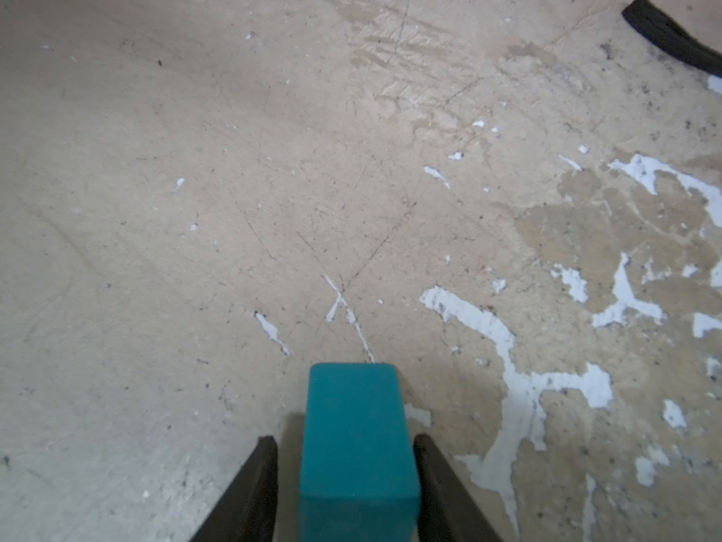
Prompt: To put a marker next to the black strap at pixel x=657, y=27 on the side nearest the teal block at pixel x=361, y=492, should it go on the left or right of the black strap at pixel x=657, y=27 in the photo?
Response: left

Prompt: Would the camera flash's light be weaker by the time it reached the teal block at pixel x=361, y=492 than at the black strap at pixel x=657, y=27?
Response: no

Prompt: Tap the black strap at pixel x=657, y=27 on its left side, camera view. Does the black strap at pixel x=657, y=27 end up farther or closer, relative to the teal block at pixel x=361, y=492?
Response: farther

